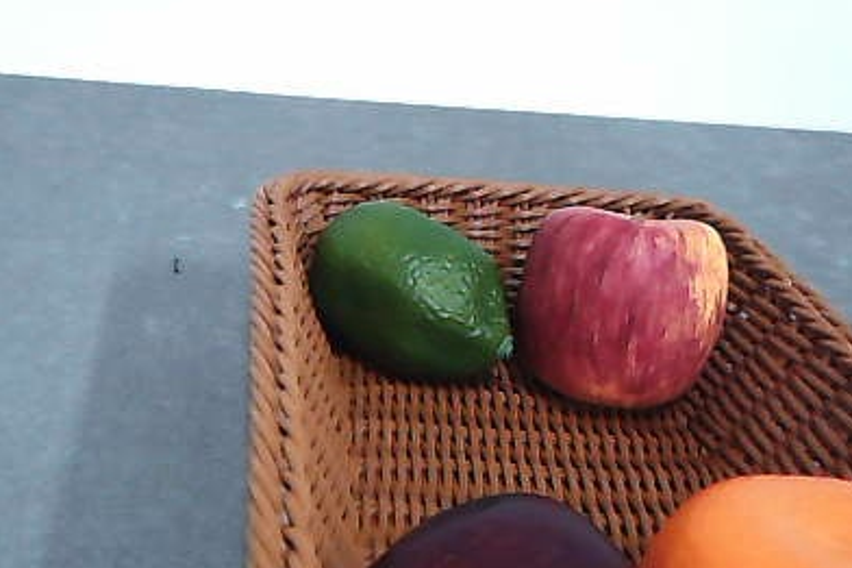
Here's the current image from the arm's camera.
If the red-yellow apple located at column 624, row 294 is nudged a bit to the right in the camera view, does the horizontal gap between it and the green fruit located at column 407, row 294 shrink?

no

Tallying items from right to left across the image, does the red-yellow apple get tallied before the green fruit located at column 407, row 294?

yes

